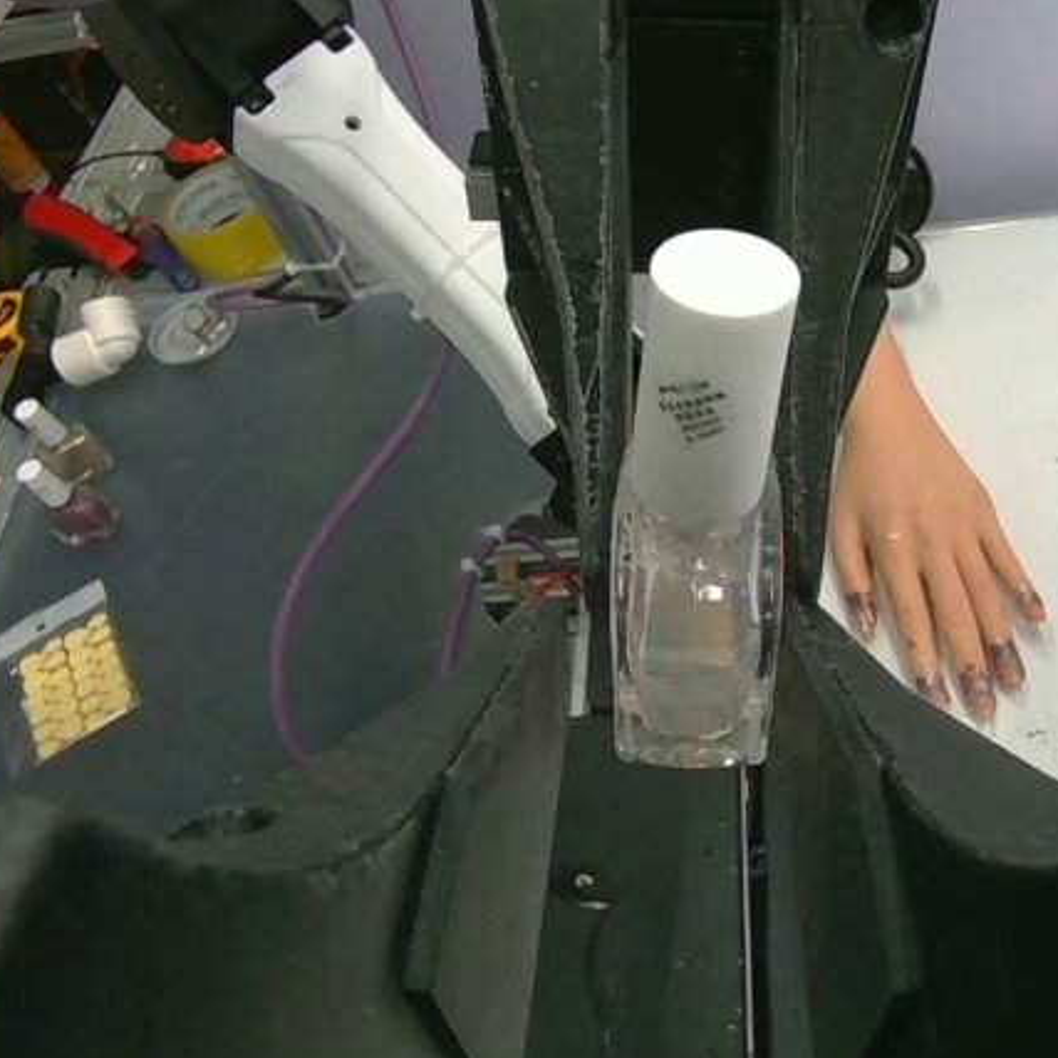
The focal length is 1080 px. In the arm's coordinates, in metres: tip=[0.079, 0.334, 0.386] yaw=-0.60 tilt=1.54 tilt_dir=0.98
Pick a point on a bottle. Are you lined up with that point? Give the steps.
Bottle: at (695, 511)
Where the gripper would land, going straight down: (669, 622)
Offset right in the image: about 0.009 m
Offset up in the image: about -0.005 m (as if seen from straight overhead; perspective puts the point's pixel above the landing spot)
Image right, in the arm's axes = (cos(yaw), sin(yaw)) = (cos(-0.60), sin(-0.60)) = (0.825, -0.565)
Image up, in the arm's axes = (-sin(yaw), cos(yaw)) = (0.565, 0.825)
Move = offset right * image right + offset up * image up = 0.009 * (0.825, -0.565) + (-0.005) * (0.565, 0.825) = (0.005, -0.009) m
Goal = tip + move = (0.079, 0.334) + (0.005, -0.009) = (0.084, 0.325) m
Distance to move = sqrt(0.005^2 + (-0.009)^2) = 0.010 m
Lined up (within 0.02 m)? 0.010 < 0.02, so yes
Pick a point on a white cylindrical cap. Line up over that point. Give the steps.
White cylindrical cap: at (724, 276)
Where the gripper would land, going straight down: (669, 622)
Offset right in the image: about 0.017 m
Offset up in the image: about 0.004 m
Image right, in the arm's axes = (cos(yaw), sin(yaw)) = (cos(-0.60), sin(-0.60)) = (0.825, -0.565)
Image up, in the arm's axes = (-sin(yaw), cos(yaw)) = (0.565, 0.825)
Move = offset right * image right + offset up * image up = 0.017 * (0.825, -0.565) + 0.004 * (0.565, 0.825) = (0.016, -0.006) m
Goal = tip + move = (0.079, 0.334) + (0.016, -0.006) = (0.095, 0.328) m
Distance to move = sqrt(0.016^2 + (-0.006)^2) = 0.017 m
Lined up already (within 0.02 m)? 0.017 < 0.02, so yes
